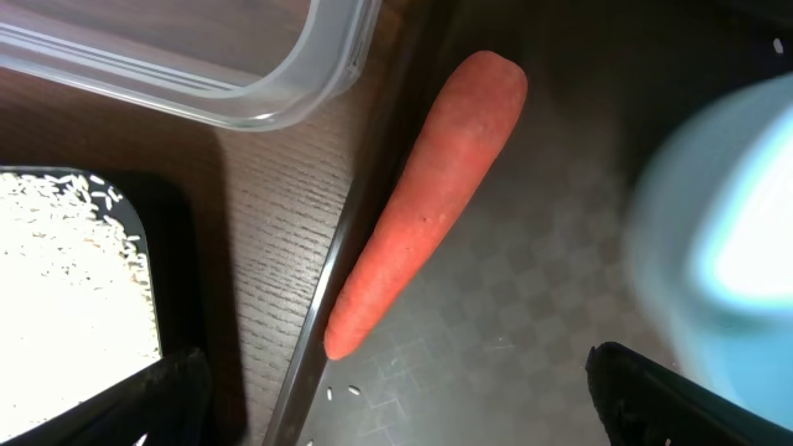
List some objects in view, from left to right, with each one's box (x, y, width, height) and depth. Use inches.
clear plastic container: [0, 0, 380, 130], 6.5 in
black tray: [264, 0, 513, 446], 6.2 in
orange carrot: [325, 52, 203, 307], 5.4 in

